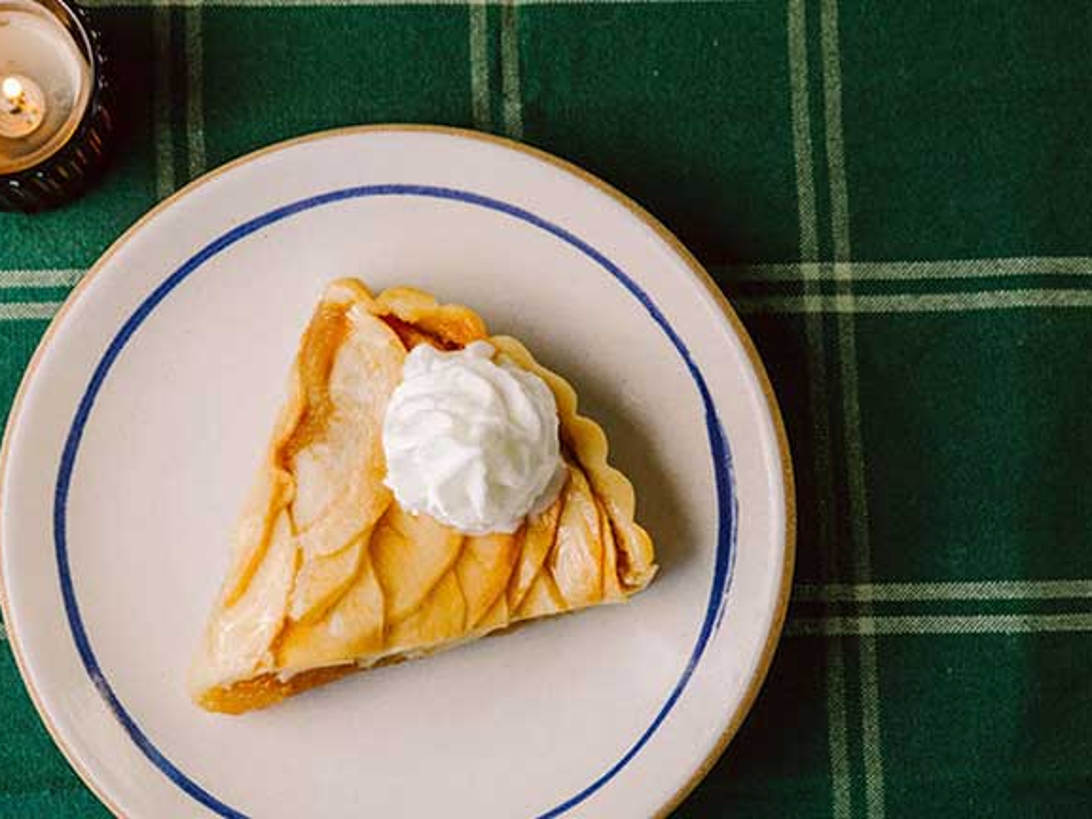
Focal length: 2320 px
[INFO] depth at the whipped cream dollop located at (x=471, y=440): 58.5 cm
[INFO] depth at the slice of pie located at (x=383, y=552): 60.4 cm
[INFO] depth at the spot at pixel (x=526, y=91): 65.5 cm
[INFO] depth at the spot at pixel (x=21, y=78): 64.2 cm
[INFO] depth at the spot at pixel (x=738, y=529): 62.1 cm
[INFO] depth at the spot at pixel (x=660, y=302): 62.2 cm
